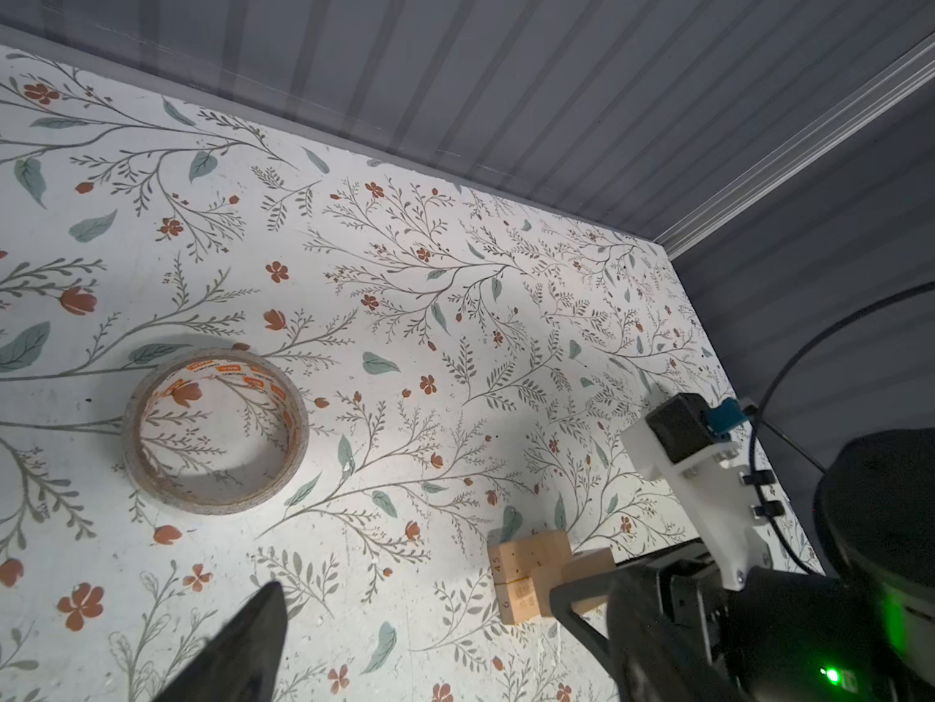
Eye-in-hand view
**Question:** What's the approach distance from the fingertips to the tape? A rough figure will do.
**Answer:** Approximately 144 mm.

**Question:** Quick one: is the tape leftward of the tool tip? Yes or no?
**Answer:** Yes

